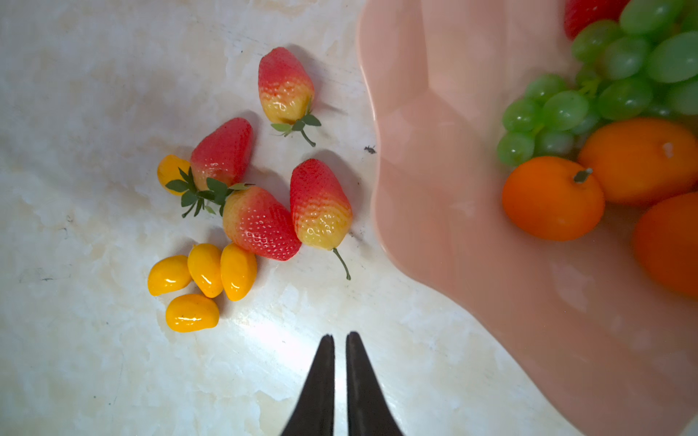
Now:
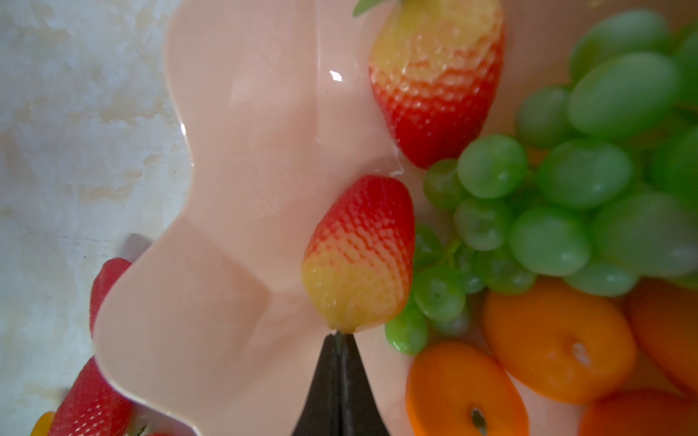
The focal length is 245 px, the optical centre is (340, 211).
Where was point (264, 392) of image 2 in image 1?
[412, 142]
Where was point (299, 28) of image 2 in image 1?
out of view
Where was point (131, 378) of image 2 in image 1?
[365, 59]
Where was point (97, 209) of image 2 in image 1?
[268, 19]
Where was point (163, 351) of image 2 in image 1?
[379, 62]
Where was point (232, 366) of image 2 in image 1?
[402, 110]
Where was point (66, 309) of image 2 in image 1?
[212, 88]
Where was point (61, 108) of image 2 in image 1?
out of view
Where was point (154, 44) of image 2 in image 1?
out of view
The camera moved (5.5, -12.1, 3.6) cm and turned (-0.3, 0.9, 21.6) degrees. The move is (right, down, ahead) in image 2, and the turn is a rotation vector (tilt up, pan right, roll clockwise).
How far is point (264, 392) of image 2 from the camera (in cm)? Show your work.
Match in image 1: (412, 142)
Lens distortion: small, but non-square pixels can throw off triangulation
Depth by eye: about 10.3 cm
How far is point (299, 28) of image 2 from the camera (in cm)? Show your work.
Match in image 1: out of view, so can't triangulate
Depth by eye: about 8.6 cm
